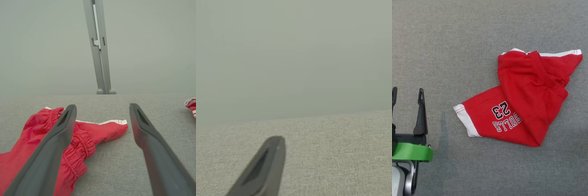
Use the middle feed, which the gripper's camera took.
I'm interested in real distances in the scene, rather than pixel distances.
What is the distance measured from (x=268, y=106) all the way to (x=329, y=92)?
0.151m

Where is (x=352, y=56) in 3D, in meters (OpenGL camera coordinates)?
(0.130, 0.093, -0.667)

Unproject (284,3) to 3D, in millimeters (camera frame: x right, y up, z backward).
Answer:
(-17, 191, -638)

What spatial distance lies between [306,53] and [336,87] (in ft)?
0.342

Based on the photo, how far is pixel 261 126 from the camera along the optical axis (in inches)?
16.03

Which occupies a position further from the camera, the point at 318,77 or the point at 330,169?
the point at 318,77

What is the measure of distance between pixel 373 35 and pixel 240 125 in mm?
375

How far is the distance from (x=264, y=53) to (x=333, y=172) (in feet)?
1.476

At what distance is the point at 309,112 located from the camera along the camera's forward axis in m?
0.735

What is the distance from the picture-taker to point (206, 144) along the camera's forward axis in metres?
0.383

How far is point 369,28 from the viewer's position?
25.15 inches

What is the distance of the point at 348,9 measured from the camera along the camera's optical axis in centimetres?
62.8

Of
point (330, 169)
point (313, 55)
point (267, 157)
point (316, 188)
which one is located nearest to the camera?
point (267, 157)

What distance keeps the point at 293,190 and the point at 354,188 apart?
0.056 m

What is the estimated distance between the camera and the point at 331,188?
260 millimetres

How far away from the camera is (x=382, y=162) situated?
28.1 cm

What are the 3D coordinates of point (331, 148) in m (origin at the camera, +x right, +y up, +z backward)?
(0.042, -0.055, -0.324)

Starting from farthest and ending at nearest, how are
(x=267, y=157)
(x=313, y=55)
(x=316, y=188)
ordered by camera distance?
1. (x=313, y=55)
2. (x=316, y=188)
3. (x=267, y=157)

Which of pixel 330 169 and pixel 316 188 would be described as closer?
pixel 316 188

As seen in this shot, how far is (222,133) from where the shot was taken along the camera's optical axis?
40.6 cm

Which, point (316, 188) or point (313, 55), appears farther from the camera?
point (313, 55)

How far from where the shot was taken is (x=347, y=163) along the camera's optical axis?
29.2 cm

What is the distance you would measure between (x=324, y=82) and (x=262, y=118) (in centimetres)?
18.0
